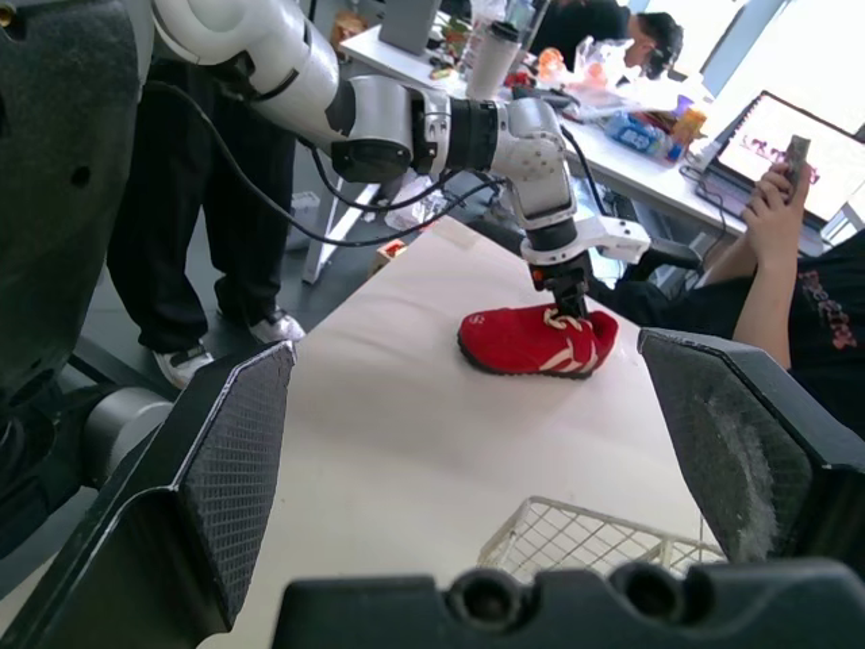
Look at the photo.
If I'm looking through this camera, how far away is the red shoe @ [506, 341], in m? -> Maybe 0.494 m.
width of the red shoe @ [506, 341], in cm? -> Something like 6.9 cm.
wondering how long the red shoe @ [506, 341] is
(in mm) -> It comes to about 154 mm.
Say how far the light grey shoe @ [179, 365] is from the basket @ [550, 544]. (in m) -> It's about 1.004 m.
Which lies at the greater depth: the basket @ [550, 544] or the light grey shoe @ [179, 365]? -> The light grey shoe, it's more distant.
